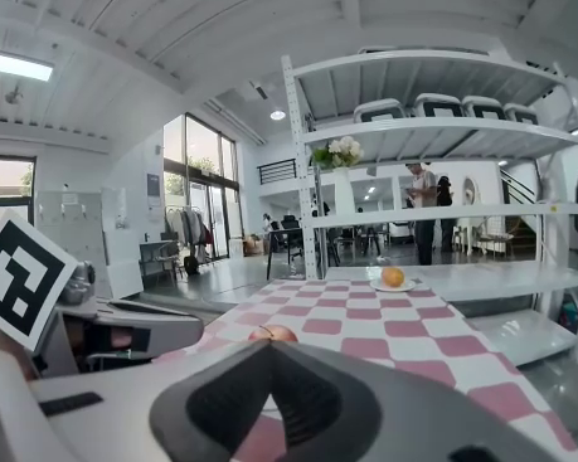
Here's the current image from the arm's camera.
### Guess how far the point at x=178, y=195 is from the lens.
12.9 feet

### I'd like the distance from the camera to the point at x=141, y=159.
9.6 feet

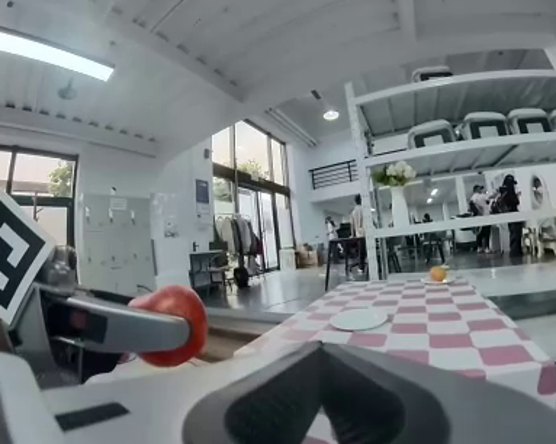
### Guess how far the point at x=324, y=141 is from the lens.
23.4 feet

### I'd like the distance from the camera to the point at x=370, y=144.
5.7 feet

